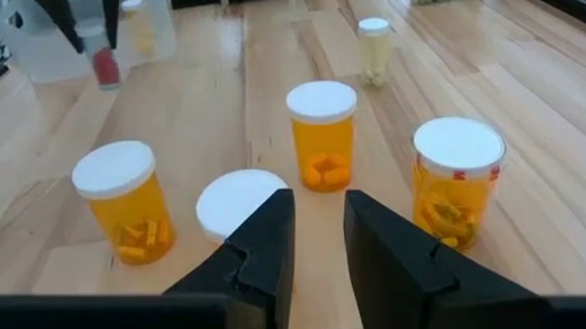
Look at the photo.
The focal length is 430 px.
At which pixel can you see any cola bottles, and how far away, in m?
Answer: I can't see the cola bottles here.
